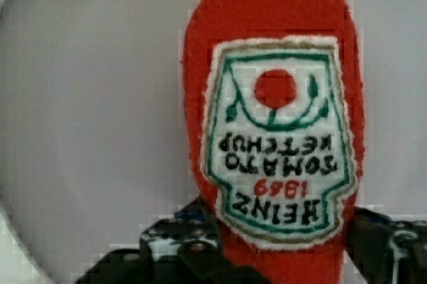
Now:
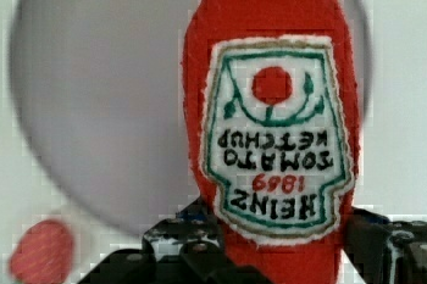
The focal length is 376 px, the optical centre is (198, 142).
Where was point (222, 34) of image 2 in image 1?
moved
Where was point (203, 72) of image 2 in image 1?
moved
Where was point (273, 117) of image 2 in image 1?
moved
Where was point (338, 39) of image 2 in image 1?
moved
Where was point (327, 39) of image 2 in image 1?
moved
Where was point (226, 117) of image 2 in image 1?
moved
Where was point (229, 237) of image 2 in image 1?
moved
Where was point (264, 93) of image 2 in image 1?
moved
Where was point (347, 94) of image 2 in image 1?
moved
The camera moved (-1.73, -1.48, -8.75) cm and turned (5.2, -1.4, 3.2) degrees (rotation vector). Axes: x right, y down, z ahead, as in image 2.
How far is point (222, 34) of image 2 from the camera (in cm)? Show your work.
Same point in image 1: it moved, so can't triangulate
Depth: about 14.3 cm
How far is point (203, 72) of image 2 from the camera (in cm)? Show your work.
Same point in image 1: it moved, so can't triangulate
Depth: about 14.5 cm
